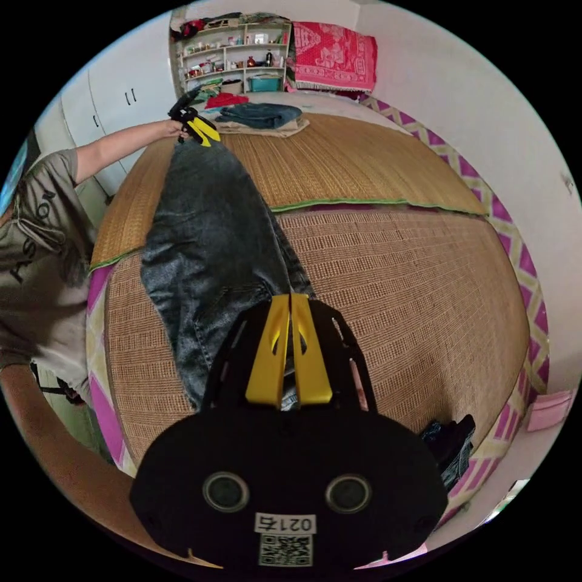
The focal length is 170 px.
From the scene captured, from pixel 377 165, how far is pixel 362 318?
0.616m

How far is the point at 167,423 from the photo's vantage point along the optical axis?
0.659ft

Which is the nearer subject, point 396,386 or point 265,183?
point 396,386

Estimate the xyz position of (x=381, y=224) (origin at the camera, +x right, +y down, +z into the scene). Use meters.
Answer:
(0.235, -0.192, 0.402)

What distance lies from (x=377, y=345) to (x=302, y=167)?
530mm

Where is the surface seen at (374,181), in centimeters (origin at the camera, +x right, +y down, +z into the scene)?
(26.7, -38.0, 45.8)

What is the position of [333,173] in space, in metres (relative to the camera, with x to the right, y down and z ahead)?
(0.124, -0.385, 0.448)

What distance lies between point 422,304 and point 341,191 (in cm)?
36.5

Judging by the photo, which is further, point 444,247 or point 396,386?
point 444,247

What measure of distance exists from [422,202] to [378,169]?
203mm

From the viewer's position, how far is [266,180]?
1.336 feet

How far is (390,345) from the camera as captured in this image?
1.011 feet

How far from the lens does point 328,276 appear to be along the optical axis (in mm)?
339

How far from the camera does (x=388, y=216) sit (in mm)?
415

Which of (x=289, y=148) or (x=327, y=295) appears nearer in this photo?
(x=327, y=295)

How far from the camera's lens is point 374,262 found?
0.363 meters

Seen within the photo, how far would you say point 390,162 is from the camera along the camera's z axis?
531 millimetres

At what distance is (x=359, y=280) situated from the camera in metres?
0.344

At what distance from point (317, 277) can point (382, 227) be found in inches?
9.76

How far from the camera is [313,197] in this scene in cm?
40.1

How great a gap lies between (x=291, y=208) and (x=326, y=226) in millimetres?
93
